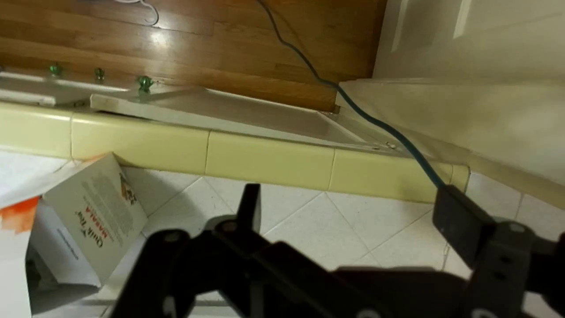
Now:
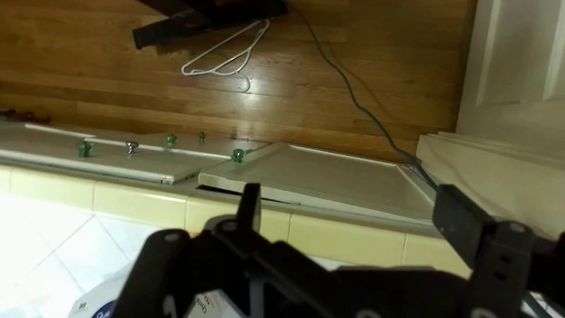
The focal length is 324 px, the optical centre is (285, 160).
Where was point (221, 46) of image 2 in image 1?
out of view
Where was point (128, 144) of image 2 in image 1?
out of view
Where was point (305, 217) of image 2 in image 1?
[225, 134]
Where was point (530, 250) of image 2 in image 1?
on the gripper
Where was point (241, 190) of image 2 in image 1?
[147, 115]
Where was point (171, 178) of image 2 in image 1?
[52, 100]
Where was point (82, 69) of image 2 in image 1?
out of view
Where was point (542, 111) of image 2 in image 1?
[452, 49]
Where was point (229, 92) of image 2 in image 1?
[133, 24]
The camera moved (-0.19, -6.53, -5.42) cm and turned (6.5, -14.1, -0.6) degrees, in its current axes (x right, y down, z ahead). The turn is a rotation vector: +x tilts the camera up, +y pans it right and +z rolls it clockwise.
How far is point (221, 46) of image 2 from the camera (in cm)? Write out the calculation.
Same point in image 1: out of view, so can't triangulate
Estimated depth: about 136.8 cm
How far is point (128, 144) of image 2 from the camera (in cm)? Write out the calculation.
Same point in image 1: out of view, so can't triangulate
Estimated depth: about 80.8 cm
